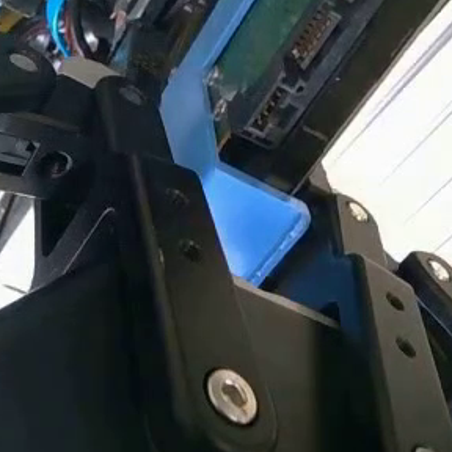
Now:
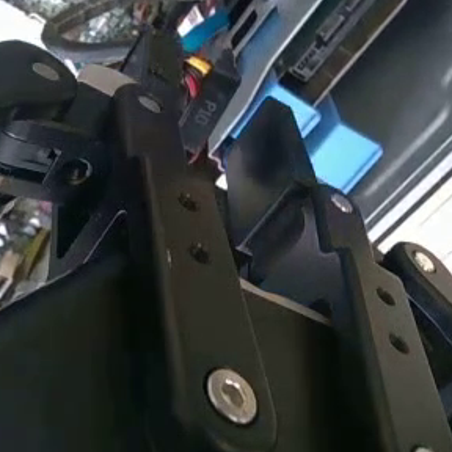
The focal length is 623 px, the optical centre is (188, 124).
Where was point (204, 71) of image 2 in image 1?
out of view
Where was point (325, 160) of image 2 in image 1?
hidden
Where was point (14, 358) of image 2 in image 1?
on the gripper
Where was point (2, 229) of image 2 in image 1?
out of view
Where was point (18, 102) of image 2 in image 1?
on the gripper
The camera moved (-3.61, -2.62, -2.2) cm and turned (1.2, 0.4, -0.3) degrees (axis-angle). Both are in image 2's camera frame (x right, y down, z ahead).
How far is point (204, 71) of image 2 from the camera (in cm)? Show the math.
In image 1: out of view, so can't triangulate
Depth by eye ~ 14.4 cm
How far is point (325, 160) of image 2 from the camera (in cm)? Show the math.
In image 1: hidden, so can't triangulate
Depth by eye ~ 23.3 cm
